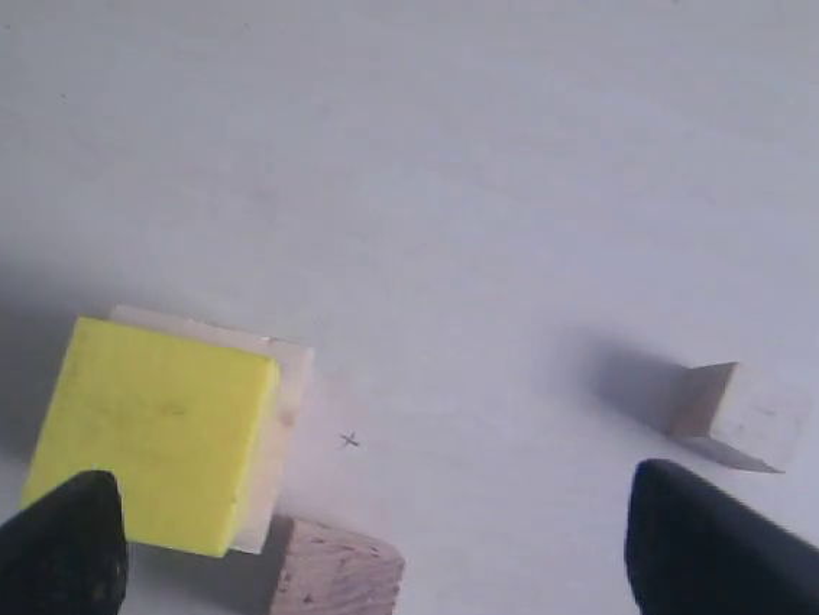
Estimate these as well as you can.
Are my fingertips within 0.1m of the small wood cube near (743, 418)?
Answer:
no
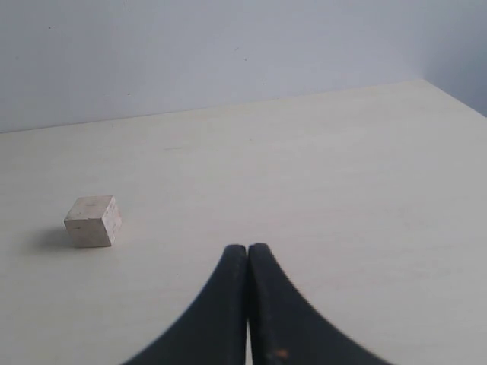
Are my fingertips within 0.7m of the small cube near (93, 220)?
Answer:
yes
